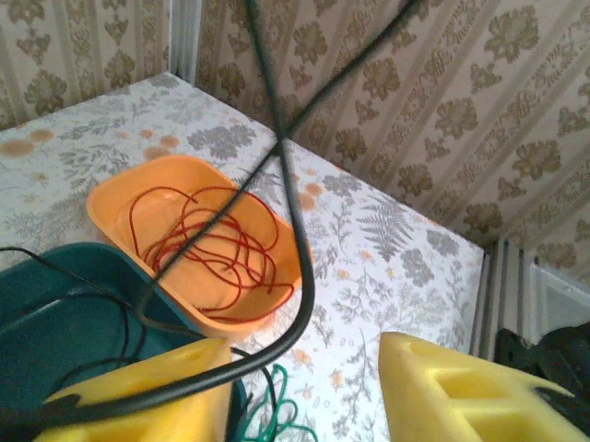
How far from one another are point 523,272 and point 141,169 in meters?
0.622

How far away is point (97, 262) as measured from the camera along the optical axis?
1.178 feet

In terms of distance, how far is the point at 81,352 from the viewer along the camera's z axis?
33.8 centimetres

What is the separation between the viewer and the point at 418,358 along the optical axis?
7.5cm

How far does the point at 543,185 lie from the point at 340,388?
46.4 centimetres

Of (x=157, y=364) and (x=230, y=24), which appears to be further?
(x=230, y=24)

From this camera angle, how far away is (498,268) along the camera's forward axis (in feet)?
1.970

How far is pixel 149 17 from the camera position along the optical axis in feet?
2.099

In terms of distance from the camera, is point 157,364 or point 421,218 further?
point 421,218

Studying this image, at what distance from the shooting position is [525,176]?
581mm

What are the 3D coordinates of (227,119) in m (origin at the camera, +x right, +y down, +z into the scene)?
(-0.133, -0.192, 0.672)

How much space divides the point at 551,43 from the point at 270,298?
49.9 centimetres

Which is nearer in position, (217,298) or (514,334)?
(217,298)

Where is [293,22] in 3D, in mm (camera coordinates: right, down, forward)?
(-8, -345, 617)

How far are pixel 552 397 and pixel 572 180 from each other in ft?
2.063

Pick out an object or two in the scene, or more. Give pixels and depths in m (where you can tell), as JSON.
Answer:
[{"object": "black cable", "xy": [300, 230]}, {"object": "orange tray", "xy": [120, 189], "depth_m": 0.421}, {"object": "teal tray", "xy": [54, 292], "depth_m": 0.355}, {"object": "red cable", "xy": [238, 242]}]

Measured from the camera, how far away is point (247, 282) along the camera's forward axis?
441 mm

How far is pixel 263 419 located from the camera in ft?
1.136
